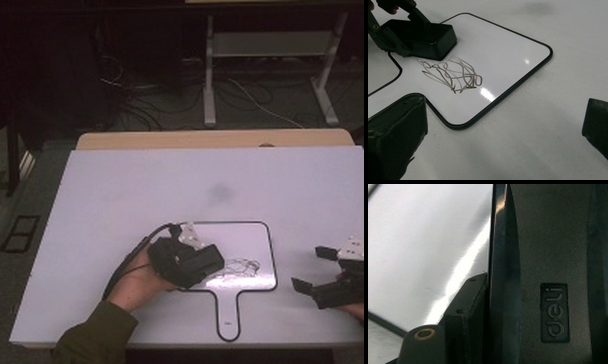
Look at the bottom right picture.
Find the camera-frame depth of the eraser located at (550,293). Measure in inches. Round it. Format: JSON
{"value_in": 3}
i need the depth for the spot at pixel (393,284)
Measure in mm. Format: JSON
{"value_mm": 129}
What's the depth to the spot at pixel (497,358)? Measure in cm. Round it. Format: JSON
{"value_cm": 7}
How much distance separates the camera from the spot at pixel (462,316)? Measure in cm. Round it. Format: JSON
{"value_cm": 7}
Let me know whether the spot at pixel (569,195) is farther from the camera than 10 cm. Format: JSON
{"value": false}
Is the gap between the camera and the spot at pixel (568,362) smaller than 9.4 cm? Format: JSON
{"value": true}
